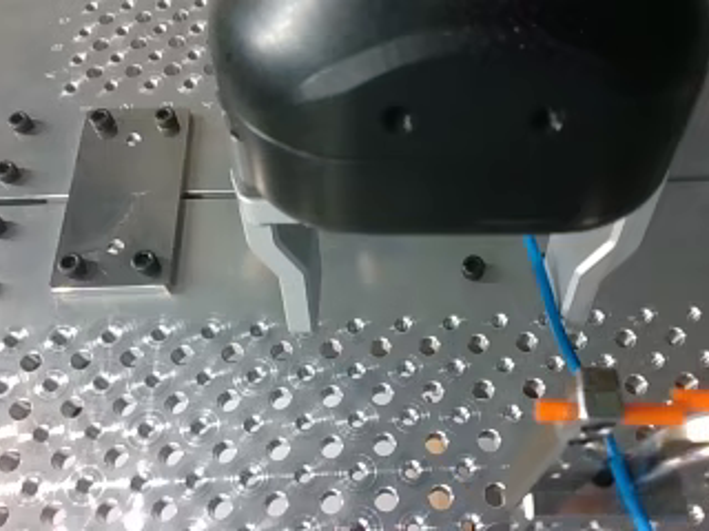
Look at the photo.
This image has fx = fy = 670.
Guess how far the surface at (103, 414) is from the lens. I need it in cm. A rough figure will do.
Depth: 27 centimetres.
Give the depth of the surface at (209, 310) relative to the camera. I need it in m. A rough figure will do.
0.29 metres.
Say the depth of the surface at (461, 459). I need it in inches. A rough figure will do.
It's roughly 10 inches from the lens.
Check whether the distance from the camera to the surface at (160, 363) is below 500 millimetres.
Yes.
